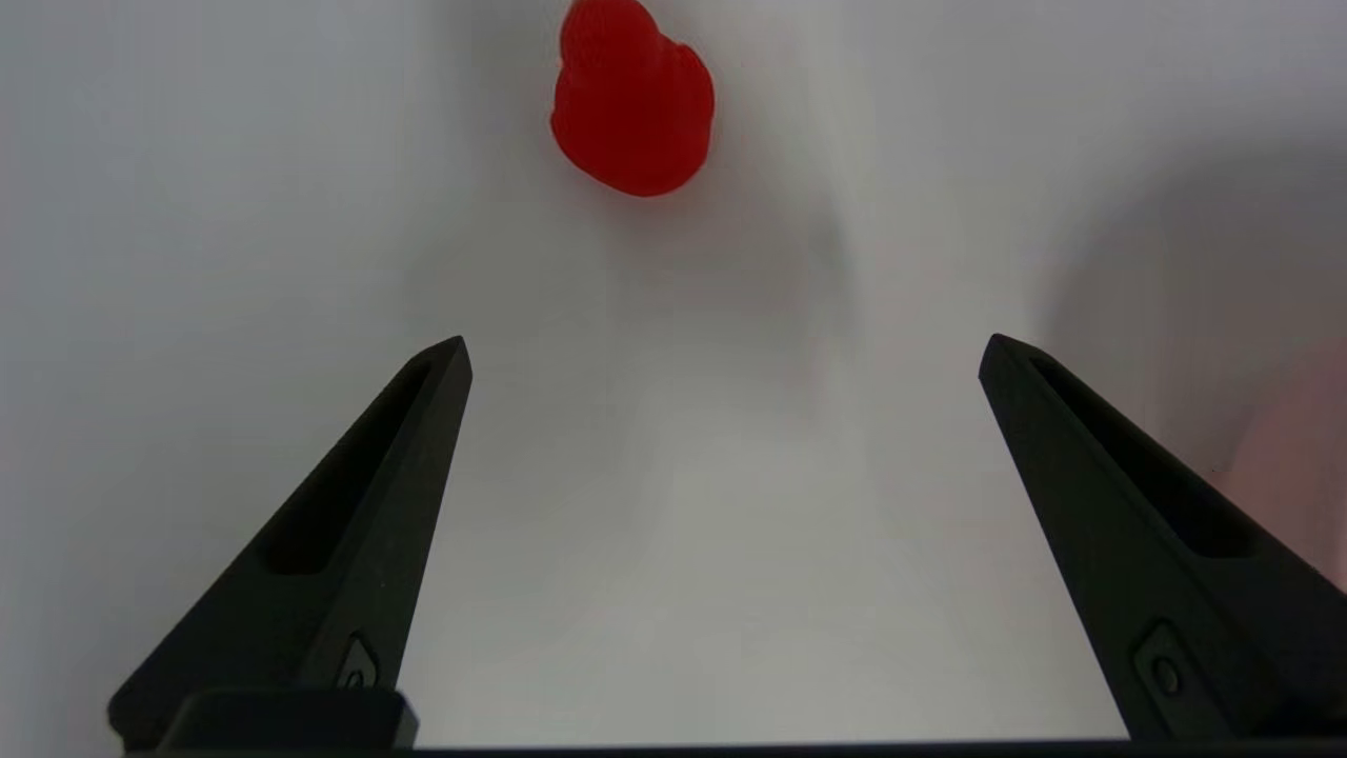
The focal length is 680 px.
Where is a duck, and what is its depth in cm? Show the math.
Pixel: (632, 100)
Opposite edges: (555, 89), (714, 107)
Size in the image = √((714 − 555)² + (107 − 89)²) = 160 px
True size ≈ 4.5 cm
Distance = focal length × true size / size in the image = 680 × 4.5 / 160 = 19.1 cm
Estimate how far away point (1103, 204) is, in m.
0.207
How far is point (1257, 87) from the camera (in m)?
0.208
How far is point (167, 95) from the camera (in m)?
0.215
